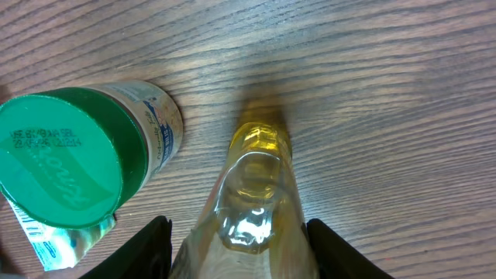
Robot, how far are your fingertips from the bottle seen at (246, 241)? I need it in mm. A rough figure will do. Answer: roughly 20 millimeters
